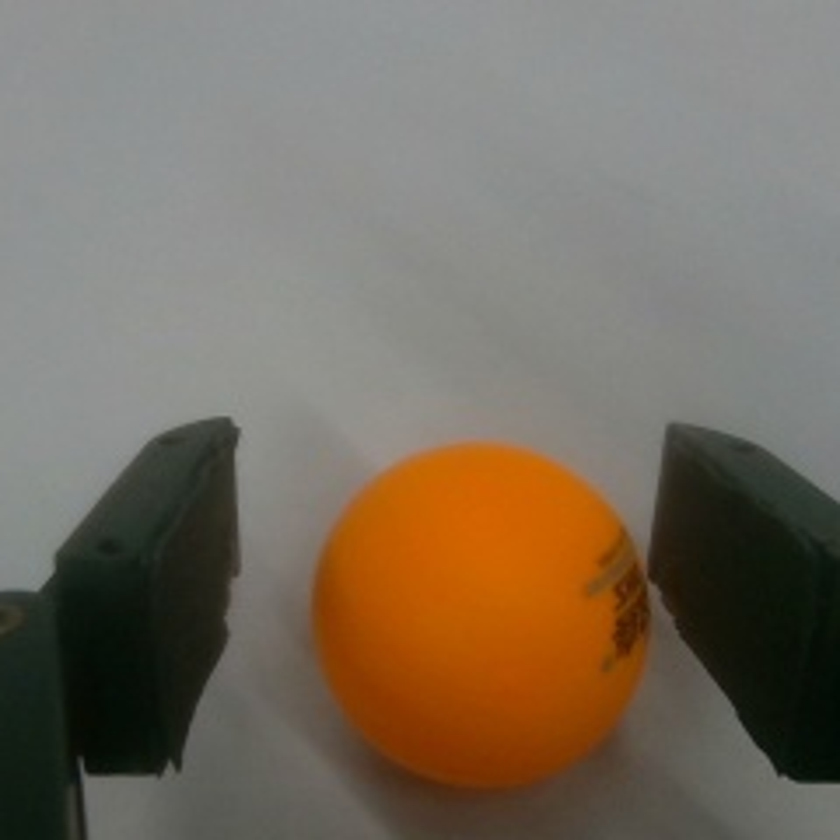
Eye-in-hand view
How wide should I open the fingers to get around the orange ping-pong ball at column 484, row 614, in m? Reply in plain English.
Something like 0.038 metres.

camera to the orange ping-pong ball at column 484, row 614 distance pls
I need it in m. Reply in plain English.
Maybe 0.082 metres.

